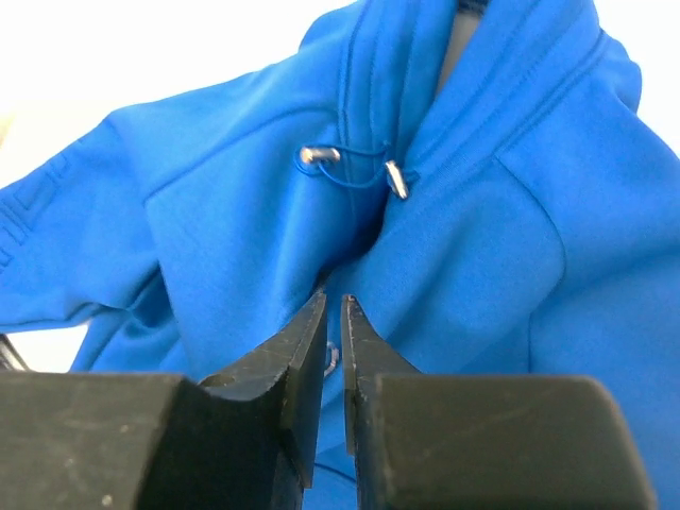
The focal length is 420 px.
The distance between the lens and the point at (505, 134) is 223 mm.
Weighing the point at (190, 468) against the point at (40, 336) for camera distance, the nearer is the point at (190, 468).
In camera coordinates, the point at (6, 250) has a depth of 475 mm.
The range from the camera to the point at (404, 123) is 295 mm.
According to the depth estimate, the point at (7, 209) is 471 mm from the camera.
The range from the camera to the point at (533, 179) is 213 mm.
